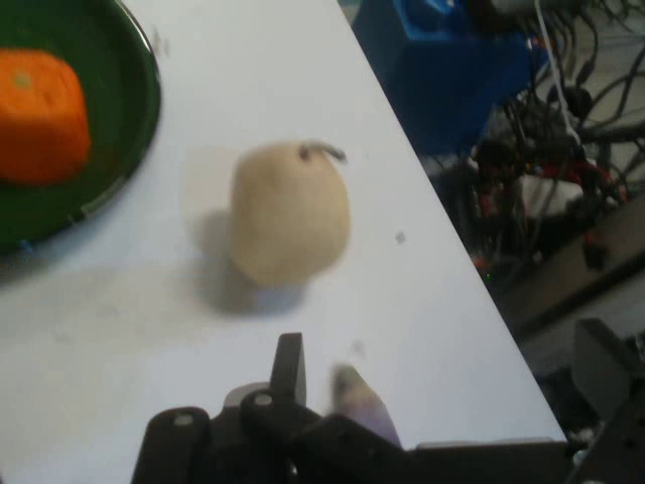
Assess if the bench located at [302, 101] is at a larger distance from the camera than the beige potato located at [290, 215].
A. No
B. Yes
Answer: B. Yes
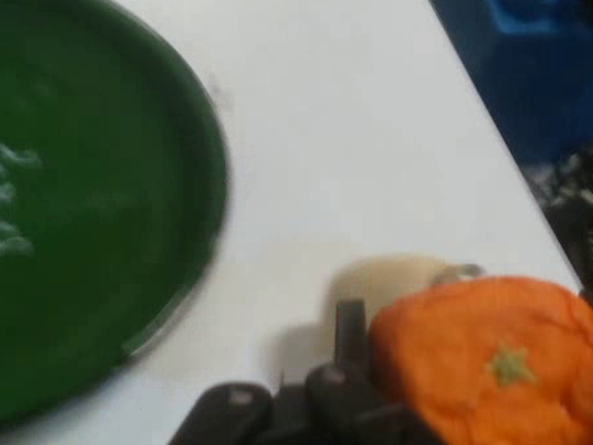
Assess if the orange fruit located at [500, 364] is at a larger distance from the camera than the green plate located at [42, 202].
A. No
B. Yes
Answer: A. No
